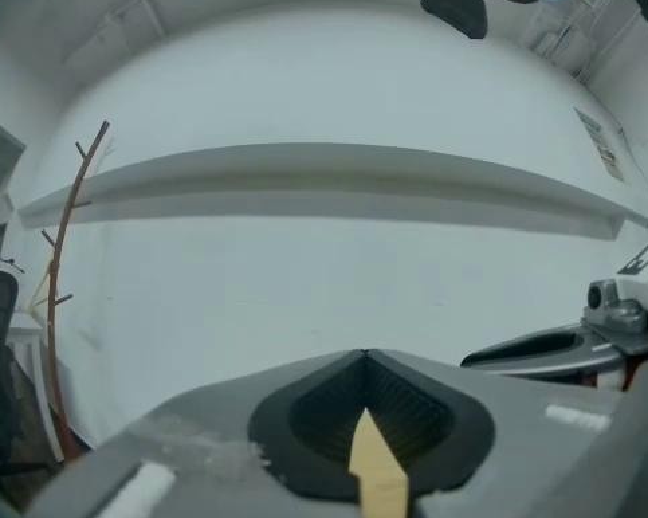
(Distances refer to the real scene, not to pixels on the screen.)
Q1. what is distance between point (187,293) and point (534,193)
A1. 132.3 cm.

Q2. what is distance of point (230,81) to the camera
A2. 59.5 cm.

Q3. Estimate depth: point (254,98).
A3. 55.3 cm.

